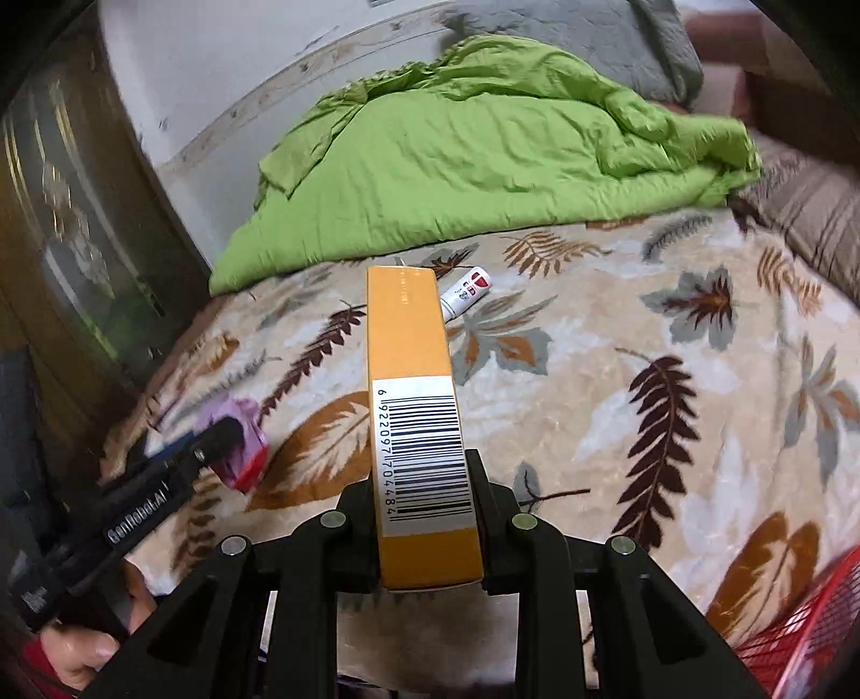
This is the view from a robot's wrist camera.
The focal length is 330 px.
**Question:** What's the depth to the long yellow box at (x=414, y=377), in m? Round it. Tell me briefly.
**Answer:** From the viewpoint of this photo, the long yellow box at (x=414, y=377) is 0.10m away.

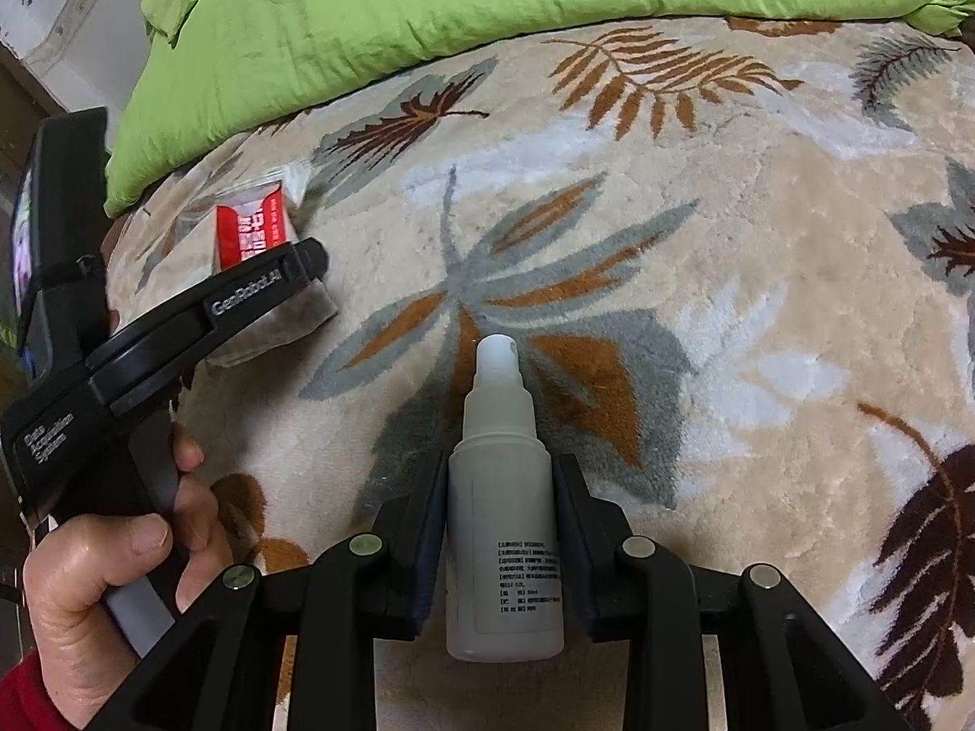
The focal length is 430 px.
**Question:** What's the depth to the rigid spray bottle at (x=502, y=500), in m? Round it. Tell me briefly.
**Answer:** From the viewpoint of this photo, the rigid spray bottle at (x=502, y=500) is 0.10m away.

